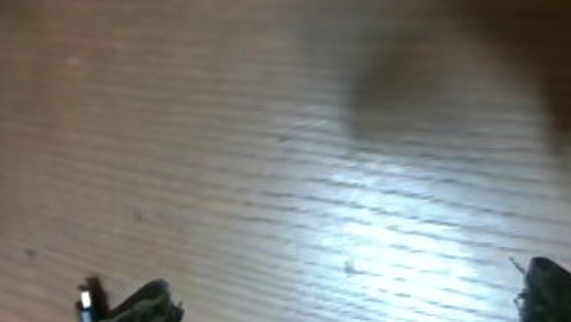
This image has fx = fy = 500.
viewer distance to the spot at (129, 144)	6.9 inches.
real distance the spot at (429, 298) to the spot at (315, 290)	1.4 inches.
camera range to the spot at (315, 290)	6.3 inches.
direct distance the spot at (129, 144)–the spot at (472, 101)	4.5 inches.
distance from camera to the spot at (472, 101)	4.8 inches.
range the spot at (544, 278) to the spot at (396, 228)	2.4 inches.
